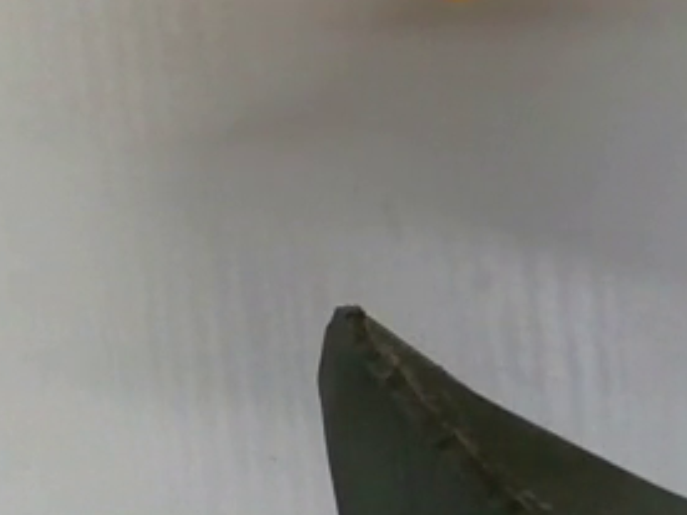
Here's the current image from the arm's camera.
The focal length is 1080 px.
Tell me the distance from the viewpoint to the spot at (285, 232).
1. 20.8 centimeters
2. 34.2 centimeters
1
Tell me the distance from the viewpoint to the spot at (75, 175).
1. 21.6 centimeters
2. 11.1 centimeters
1
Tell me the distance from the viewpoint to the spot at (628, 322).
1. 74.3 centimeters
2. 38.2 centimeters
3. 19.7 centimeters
3
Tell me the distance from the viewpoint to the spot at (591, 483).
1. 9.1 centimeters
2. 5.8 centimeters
1
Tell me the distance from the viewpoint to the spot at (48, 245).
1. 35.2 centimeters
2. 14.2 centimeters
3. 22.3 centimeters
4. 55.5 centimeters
3
